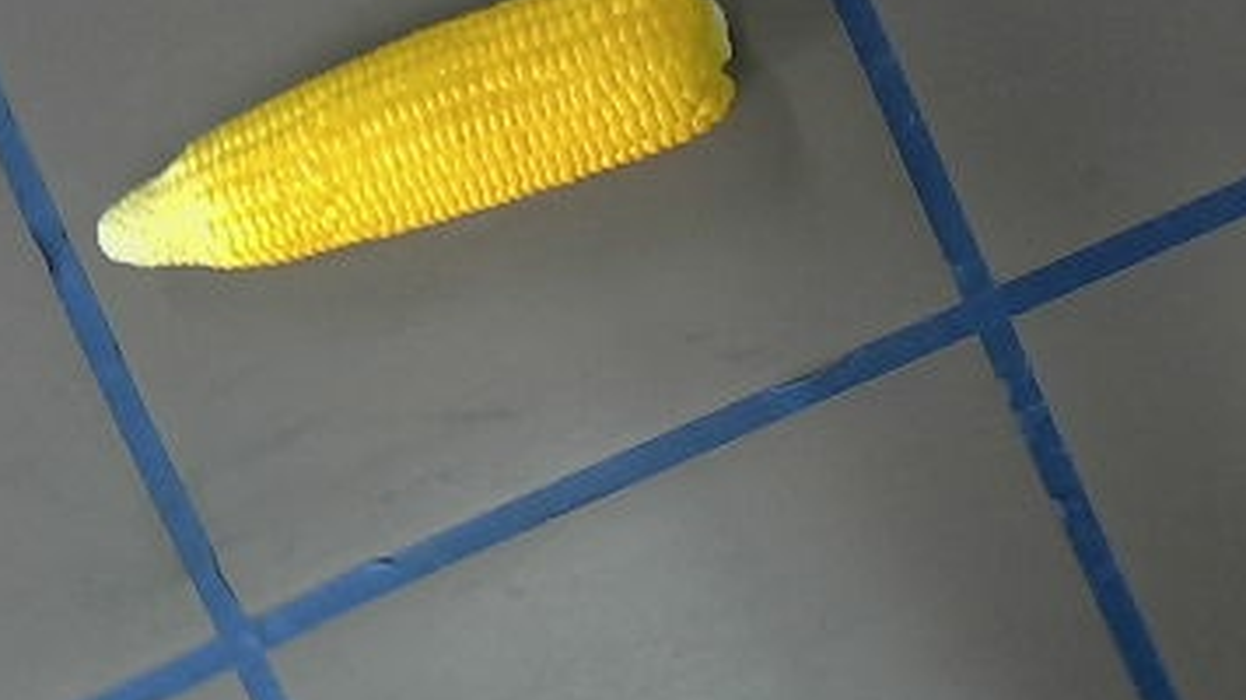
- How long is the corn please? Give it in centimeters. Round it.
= 19
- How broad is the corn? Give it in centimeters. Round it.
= 5
